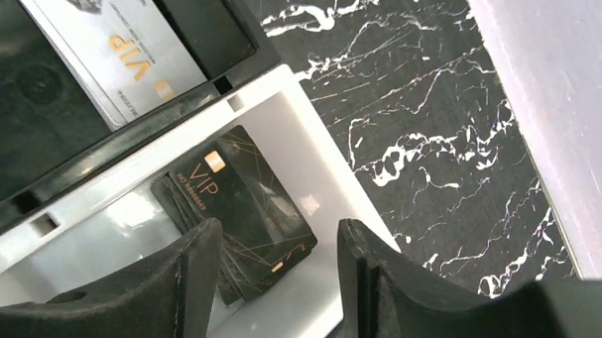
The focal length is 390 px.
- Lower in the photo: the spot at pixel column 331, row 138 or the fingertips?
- the fingertips
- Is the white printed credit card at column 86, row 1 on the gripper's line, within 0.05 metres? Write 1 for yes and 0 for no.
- 0
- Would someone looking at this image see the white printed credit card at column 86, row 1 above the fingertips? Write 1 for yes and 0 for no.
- 1
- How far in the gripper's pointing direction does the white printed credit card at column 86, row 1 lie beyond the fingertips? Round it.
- around 0.13 metres
